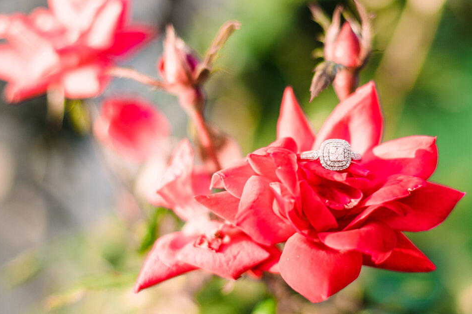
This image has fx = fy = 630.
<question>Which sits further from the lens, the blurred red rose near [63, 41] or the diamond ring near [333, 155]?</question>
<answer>The blurred red rose</answer>
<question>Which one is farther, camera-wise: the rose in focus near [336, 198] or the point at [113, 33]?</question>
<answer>The point at [113, 33]</answer>
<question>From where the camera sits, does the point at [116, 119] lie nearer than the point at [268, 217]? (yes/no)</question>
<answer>No</answer>
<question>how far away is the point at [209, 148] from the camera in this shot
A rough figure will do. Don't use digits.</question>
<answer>Twenty-one centimetres</answer>
